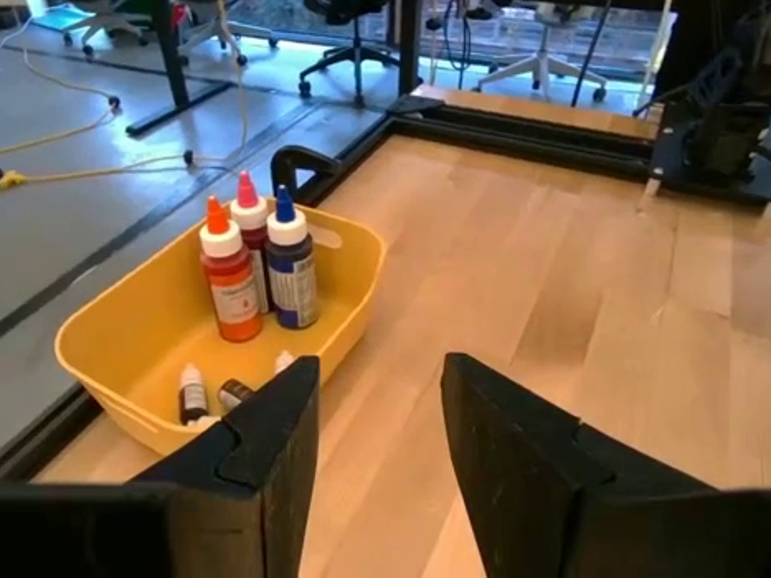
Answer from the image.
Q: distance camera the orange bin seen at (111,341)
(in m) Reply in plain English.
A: It's about 0.364m away.
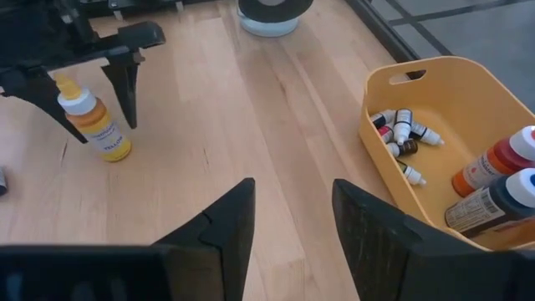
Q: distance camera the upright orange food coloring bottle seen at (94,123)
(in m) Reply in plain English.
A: It's about 0.268m away.
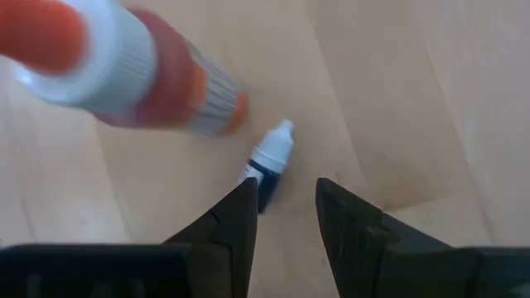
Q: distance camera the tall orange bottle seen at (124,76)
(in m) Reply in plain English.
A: It's about 0.064m away.
